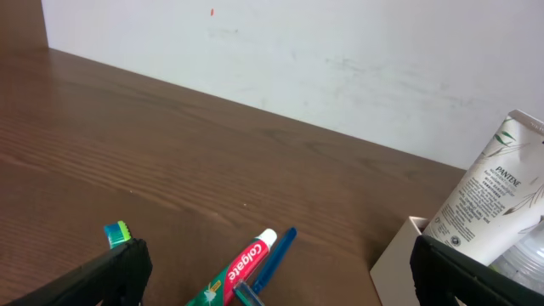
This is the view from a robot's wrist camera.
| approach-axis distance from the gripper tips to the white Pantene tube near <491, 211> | 9cm |
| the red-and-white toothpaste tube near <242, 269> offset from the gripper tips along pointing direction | 11cm |
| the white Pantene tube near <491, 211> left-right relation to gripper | Right |
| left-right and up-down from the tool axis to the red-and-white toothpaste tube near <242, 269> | 3cm to the left / 14cm down |
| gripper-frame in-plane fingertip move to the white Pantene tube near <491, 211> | 16cm to the right / 5cm down |
